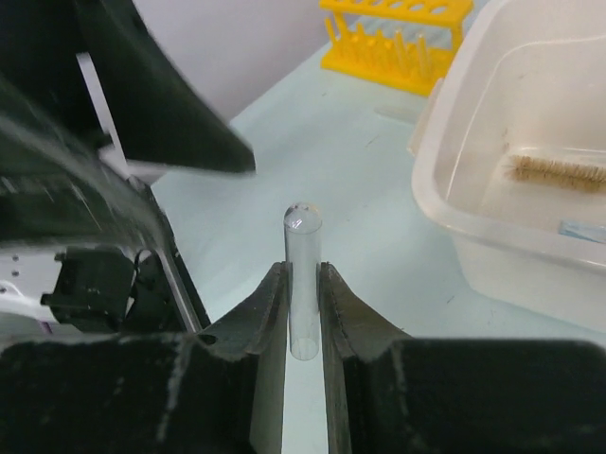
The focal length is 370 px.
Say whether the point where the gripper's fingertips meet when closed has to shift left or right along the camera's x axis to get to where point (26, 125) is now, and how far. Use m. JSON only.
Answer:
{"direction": "left", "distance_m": 0.080}

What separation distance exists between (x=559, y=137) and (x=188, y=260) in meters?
0.481

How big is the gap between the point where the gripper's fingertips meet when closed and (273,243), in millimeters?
340

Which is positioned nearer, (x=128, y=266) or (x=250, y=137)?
(x=128, y=266)

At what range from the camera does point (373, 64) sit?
55.8 centimetres

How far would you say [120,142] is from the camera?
18.3cm

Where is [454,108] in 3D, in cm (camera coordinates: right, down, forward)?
(10.5, -8.6, 26.2)

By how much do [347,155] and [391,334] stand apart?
45.0 cm

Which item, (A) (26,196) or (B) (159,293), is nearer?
(A) (26,196)

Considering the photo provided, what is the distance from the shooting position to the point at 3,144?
0.361 feet

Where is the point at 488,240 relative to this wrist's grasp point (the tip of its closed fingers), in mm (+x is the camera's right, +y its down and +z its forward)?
(102, -10, 57)

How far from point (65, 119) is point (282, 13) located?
556 mm

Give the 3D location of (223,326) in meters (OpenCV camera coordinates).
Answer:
(-0.019, 0.022, 0.084)

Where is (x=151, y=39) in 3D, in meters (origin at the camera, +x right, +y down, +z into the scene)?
(-0.069, -0.085, 0.163)

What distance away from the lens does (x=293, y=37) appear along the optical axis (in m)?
0.664

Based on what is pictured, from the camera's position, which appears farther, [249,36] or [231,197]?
[249,36]

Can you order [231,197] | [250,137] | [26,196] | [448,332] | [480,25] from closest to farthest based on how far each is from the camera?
[26,196], [480,25], [448,332], [231,197], [250,137]

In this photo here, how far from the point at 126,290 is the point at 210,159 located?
0.300 m

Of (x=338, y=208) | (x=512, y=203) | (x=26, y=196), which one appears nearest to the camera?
(x=26, y=196)

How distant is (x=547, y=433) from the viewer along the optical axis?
1.15 inches

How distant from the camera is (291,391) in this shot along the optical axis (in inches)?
15.25

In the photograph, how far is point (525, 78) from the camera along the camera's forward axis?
0.342 metres

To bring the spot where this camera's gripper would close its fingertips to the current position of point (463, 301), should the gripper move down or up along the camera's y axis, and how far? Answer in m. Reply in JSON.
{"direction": "down", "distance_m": 0.054}

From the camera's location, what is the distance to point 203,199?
0.582 metres

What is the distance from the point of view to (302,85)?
621mm

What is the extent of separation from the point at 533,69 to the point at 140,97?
33.9 cm

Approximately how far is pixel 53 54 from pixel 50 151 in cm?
7.7
